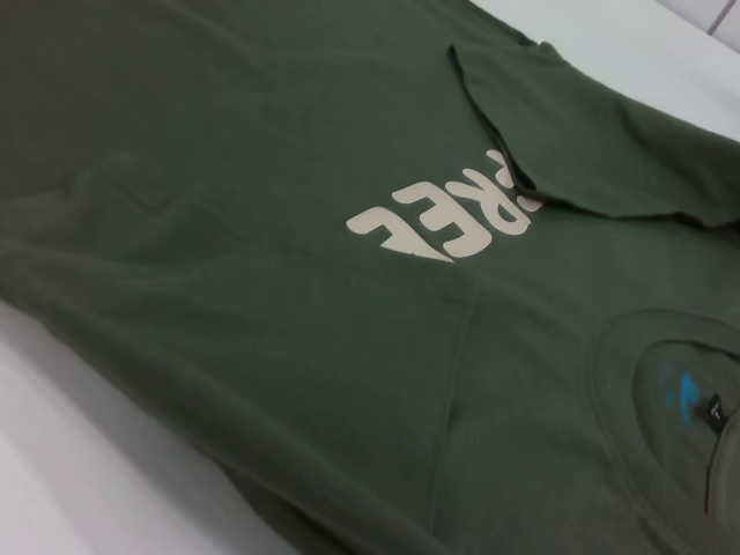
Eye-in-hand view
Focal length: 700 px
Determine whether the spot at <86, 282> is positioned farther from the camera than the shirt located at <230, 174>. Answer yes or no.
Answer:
no
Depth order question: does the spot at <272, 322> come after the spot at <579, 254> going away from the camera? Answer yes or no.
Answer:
no
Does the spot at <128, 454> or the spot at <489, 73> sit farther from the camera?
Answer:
the spot at <489, 73>
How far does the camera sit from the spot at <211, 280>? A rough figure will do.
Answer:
approx. 27cm
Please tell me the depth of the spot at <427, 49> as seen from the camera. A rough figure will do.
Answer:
approx. 51cm
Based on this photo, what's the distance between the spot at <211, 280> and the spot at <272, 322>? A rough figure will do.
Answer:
approx. 3cm
